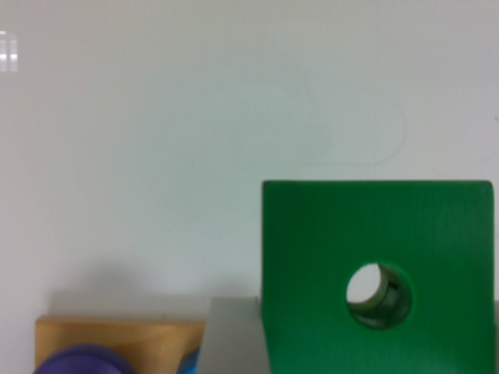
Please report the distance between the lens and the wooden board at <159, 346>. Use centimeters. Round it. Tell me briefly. In this image, the depth of the wooden board at <159, 346> is roughly 35 centimeters.
